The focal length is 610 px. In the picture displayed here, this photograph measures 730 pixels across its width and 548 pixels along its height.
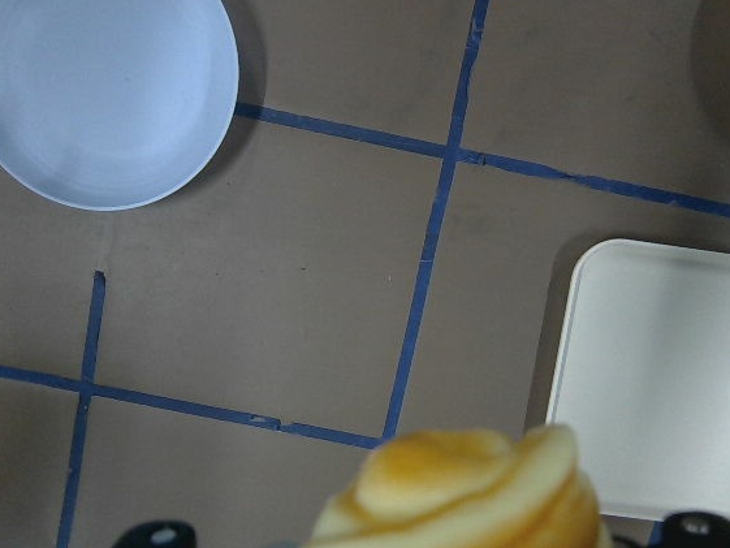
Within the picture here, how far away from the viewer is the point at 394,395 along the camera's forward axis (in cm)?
48.4

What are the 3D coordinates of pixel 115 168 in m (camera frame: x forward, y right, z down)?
(0.462, -0.187, -0.079)

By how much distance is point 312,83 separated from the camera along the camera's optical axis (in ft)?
1.486

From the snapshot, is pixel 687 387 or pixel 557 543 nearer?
pixel 557 543

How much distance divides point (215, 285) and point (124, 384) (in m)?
0.110

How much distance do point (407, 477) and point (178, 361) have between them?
0.388 m

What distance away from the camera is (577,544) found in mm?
116

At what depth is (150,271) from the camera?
477 millimetres

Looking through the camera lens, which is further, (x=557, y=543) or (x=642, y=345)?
(x=642, y=345)

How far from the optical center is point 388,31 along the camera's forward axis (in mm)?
445

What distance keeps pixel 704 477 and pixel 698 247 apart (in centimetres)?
18.8

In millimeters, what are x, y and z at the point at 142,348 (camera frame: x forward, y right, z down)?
(485, -176, 59)

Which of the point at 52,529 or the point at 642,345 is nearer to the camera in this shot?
the point at 642,345

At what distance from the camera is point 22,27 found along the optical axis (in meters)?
0.448

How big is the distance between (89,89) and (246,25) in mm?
126

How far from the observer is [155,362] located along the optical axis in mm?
486

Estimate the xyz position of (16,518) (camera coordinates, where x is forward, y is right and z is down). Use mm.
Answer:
(508, -290, 203)

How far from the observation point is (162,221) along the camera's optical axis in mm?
471

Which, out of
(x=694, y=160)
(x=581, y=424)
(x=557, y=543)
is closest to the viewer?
(x=557, y=543)

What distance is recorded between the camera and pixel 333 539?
11.9 cm

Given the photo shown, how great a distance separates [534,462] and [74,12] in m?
0.465

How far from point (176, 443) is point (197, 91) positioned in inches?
10.89

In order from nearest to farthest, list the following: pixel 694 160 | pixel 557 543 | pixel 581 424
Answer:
pixel 557 543
pixel 694 160
pixel 581 424
